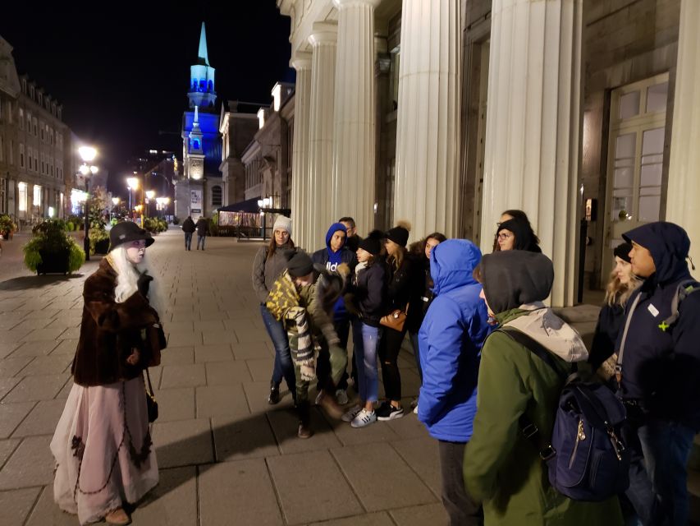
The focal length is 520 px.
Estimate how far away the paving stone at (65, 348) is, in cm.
713.7
